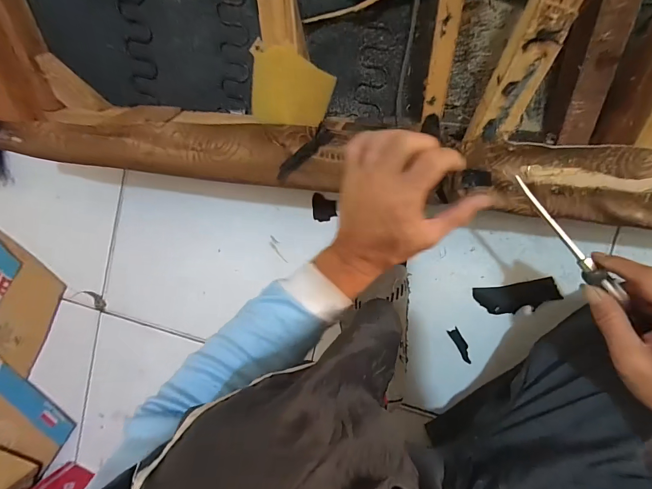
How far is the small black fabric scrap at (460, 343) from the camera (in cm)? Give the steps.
Edges: (451, 329), (471, 363)
Physical size: about 6.3 cm
Apparent size = sqrt((471 - 451)^2 + (363 - 329)^2) = 39 px
Focal length: about 350 px
Distance = focal length * physical size / apparent size = 350 * 6.3 / 39 = 56.5 cm
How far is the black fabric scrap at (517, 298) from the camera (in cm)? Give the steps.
Edges: (478, 303), (559, 290)
Physical size: about 12.5 cm
Apparent size = sqrt((559 - 478)^2 + (303 - 290)^2) = 82 px
Distance = focal length * physical size / apparent size = 350 * 12.5 / 82 = 53.4 cm
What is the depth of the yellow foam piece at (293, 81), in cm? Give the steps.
Edges: (251, 85), (335, 85)
Physical size: about 8.5 cm
Apparent size = 335 - 251 = 84 px
Distance = focal length * physical size / apparent size = 350 * 8.5 / 84 = 35.4 cm
